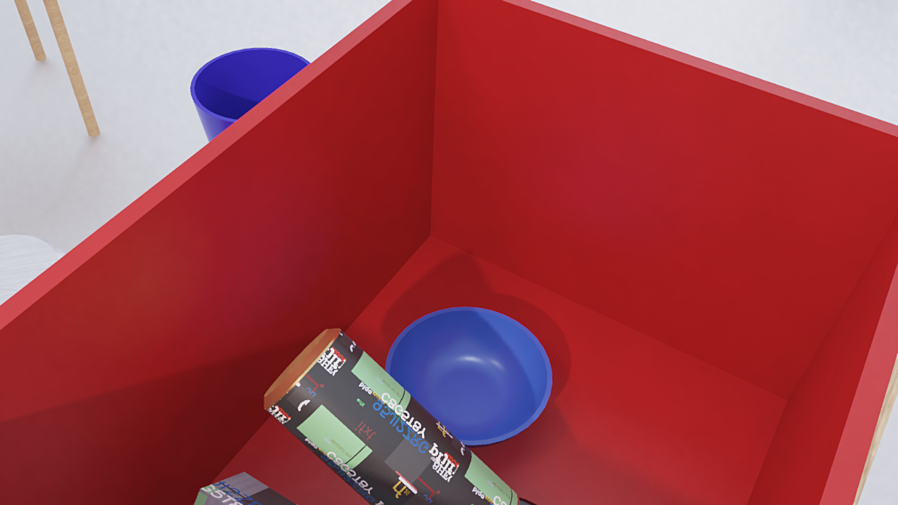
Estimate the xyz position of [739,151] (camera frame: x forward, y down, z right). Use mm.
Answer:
(472, -56, 160)

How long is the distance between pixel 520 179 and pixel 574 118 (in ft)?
0.233

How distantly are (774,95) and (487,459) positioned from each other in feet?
0.885

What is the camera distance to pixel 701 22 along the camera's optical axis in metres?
2.547

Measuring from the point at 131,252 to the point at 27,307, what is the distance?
0.051 m

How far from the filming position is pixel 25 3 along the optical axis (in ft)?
7.111

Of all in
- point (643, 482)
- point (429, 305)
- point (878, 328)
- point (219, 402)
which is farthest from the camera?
point (429, 305)

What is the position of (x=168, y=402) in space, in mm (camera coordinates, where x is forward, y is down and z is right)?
(438, 76, -143)

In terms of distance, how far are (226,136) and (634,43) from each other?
0.735ft

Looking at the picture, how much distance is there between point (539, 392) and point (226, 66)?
329 millimetres

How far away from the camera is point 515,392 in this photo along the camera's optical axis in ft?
1.836

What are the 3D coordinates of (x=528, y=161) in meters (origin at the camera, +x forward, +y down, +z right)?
(0.561, -0.059, 0.052)

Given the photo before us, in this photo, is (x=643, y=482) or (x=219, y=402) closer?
(x=219, y=402)

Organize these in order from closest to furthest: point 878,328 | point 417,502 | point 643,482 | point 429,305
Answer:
point 878,328 → point 417,502 → point 643,482 → point 429,305

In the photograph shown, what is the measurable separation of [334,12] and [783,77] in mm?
1285

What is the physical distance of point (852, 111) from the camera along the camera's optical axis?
43.3cm

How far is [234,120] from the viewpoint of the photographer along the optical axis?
57.7 centimetres

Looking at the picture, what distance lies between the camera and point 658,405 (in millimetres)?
565

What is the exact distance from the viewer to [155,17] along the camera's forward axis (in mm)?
2445

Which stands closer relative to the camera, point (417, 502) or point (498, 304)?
point (417, 502)

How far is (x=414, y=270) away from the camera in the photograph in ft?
2.095

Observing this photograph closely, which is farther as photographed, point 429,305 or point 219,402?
point 429,305

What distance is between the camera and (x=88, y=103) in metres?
2.015
